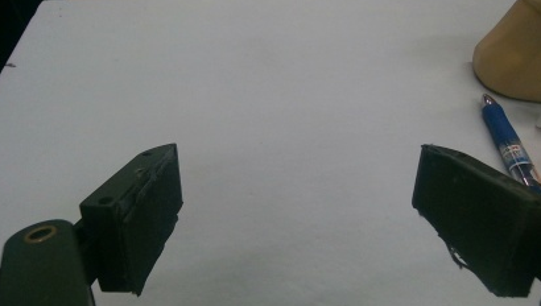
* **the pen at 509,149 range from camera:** 180 mm
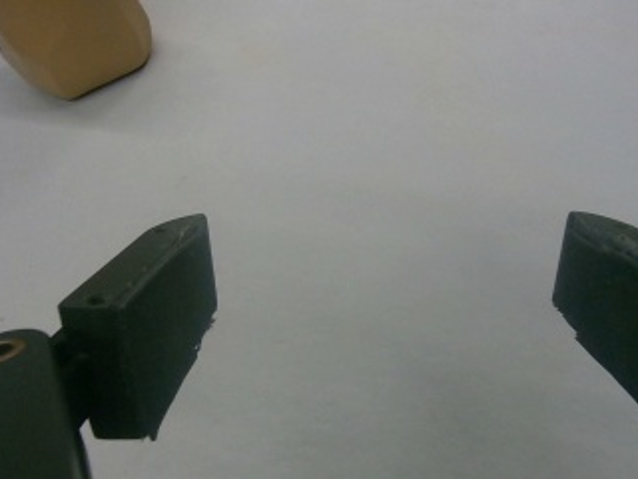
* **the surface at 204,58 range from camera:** 246 mm
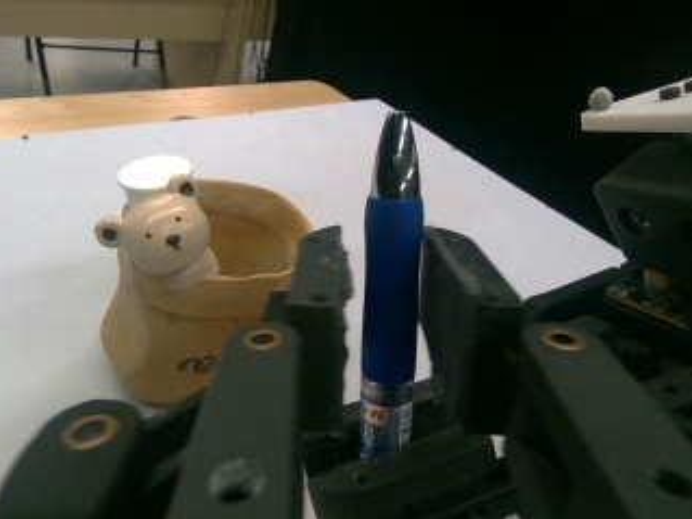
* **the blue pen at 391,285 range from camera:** 103 mm
